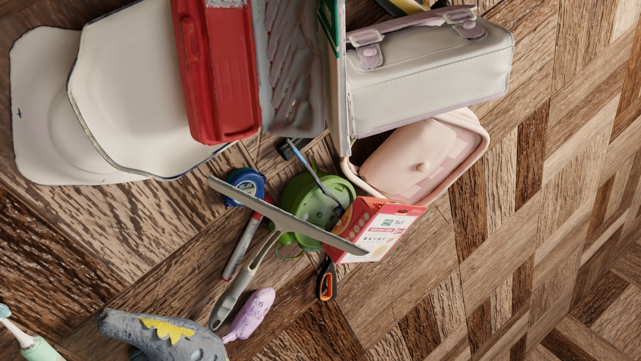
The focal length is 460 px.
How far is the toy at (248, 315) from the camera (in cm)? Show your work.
Endpoints: (267, 287), (226, 343)
True size ≈ 11.3 cm
Apparent size = √((267 − 226)² + (343 − 287)²) = 69 px
Distance = focal length × true size / apparent size = 460 × 11.3 / 69 = 75.3 cm
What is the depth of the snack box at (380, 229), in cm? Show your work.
Endpoints: (322, 244), (426, 207)
True size ≈ 16.8 cm
Apparent size = √((426 − 322)² + (244 − 207)²) = 110 px
Distance = focal length × true size / apparent size = 460 × 16.8 / 110 = 70.3 cm
